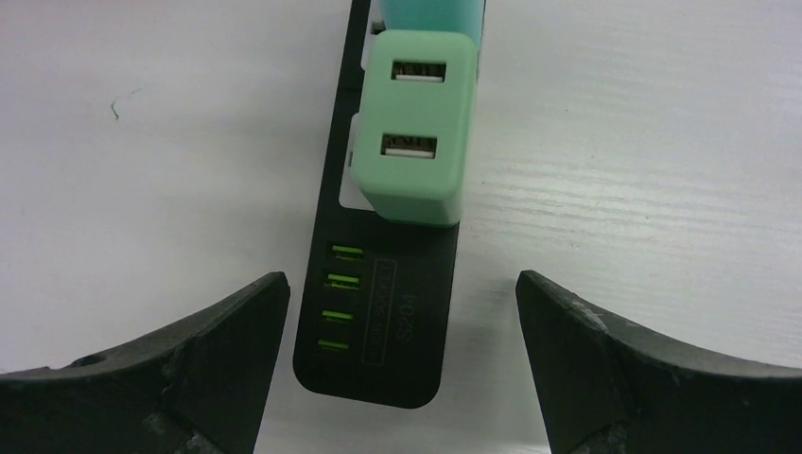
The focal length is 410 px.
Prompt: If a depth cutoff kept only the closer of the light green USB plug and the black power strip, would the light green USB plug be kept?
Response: yes

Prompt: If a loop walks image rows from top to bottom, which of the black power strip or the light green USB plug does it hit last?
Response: the black power strip

